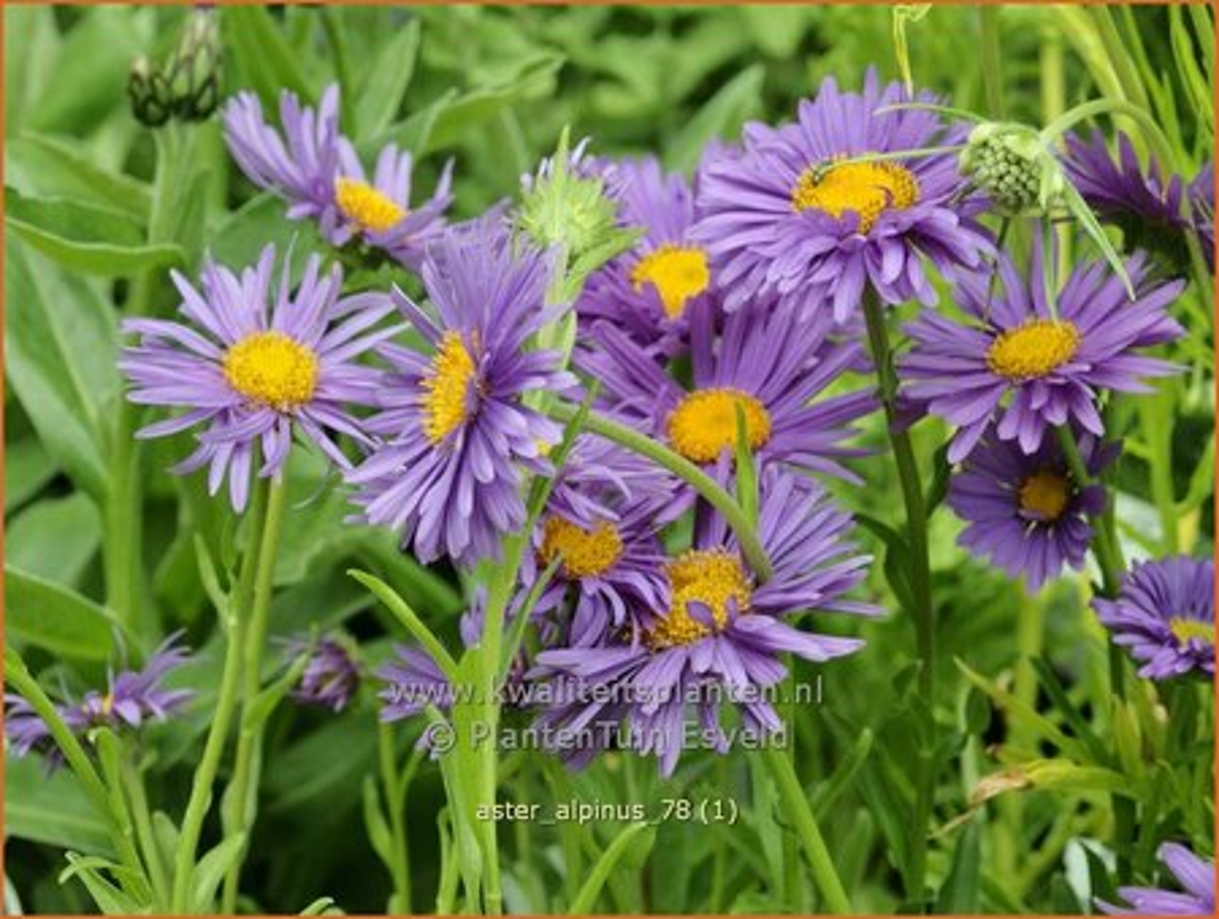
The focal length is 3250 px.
A ruler laid along the alpine aster flower at x=464, y=399 would read about 3.9 centimeters.
Along its longest axis, the yellow disc floret at x=854, y=191 measures 1.6 centimeters.
